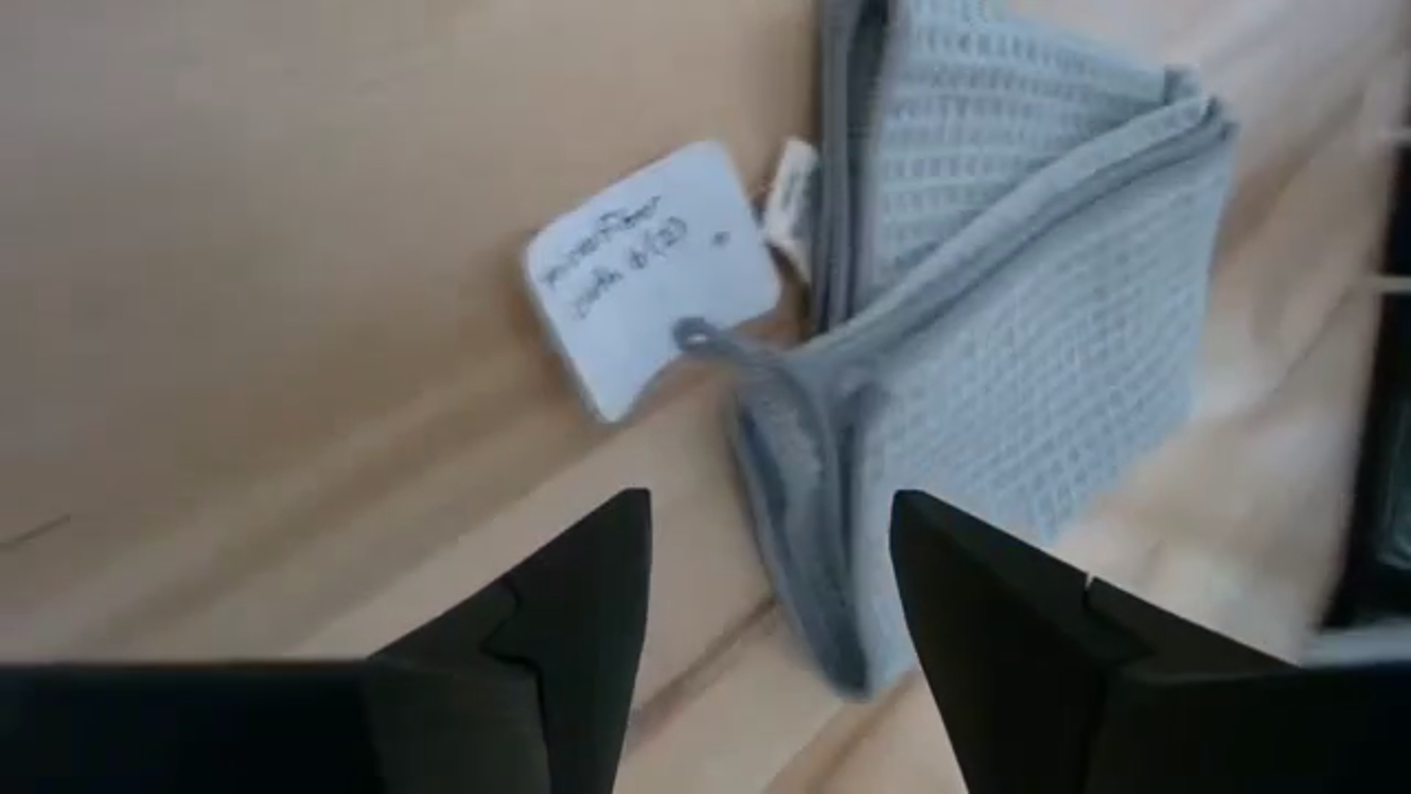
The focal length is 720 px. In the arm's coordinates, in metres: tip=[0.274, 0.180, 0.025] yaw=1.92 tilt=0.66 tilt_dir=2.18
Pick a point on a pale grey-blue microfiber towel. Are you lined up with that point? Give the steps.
Pale grey-blue microfiber towel: at (982, 387)
Where the gripper would land, going straight down: (643, 470)
Gap right in the picture ≈ 0.095 m
Gap up in the picture ≈ 0.008 m
Picture right, in the arm's axes = (cos(yaw), sin(yaw)) = (cos(1.92), sin(1.92)) = (-0.342, 0.940)
Picture up, in the arm's axes = (-sin(yaw), cos(yaw)) = (-0.940, -0.342)
Move = gap right * picture right + gap up * picture up = 0.095 * (-0.342, 0.940) + 0.008 * (-0.940, -0.342) = (-0.040, 0.087) m
Goal = tip + move = (0.274, 0.180) + (-0.040, 0.087) = (0.234, 0.267) m
Distance to move = sqrt((-0.040)^2 + 0.087^2) = 0.096 m
Lined up (within 0.02 m)? 0.096 >= 0.02, so no
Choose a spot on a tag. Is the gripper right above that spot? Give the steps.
Tag: at (649, 261)
Where the gripper would land, going straight down: (643, 470)
Gap right in the picture ≈ 0.001 m
Gap up in the picture ≈ 0.040 m
Picture right, in the arm's axes = (cos(yaw), sin(yaw)) = (cos(1.92), sin(1.92)) = (-0.342, 0.940)
Picture up, in the arm's axes = (-sin(yaw), cos(yaw)) = (-0.940, -0.342)
Move = gap right * picture right + gap up * picture up = 0.001 * (-0.342, 0.940) + 0.040 * (-0.940, -0.342) = (-0.038, -0.013) m
Goal = tip + move = (0.274, 0.180) + (-0.038, -0.013) = (0.236, 0.167) m
Distance to move = sqrt((-0.038)^2 + (-0.013)^2) = 0.040 m
Lined up (within 0.02 m)? 0.040 >= 0.02, so no
